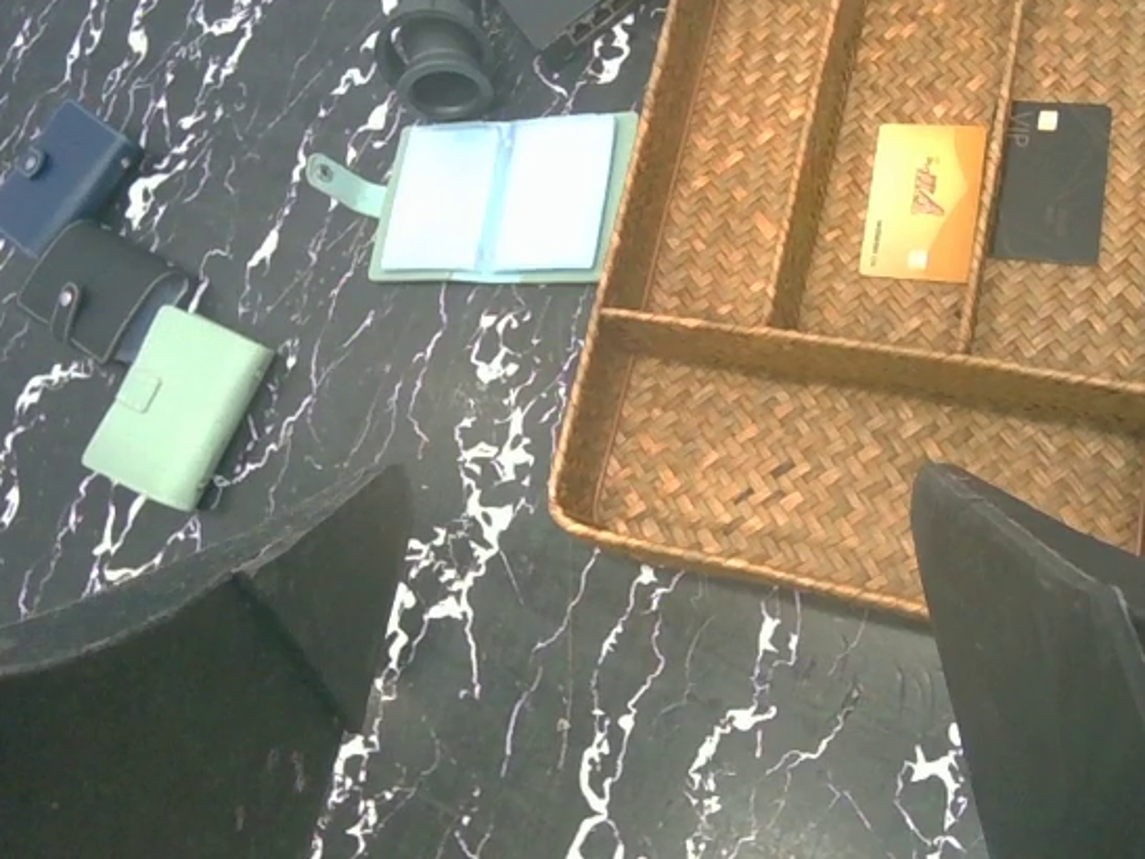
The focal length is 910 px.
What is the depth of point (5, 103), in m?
0.699
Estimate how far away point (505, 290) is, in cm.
51.7
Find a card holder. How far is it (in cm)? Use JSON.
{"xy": [105, 283], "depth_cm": 57.6}
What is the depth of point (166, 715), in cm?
7.6
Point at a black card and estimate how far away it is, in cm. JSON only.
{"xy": [1056, 147], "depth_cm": 44.5}
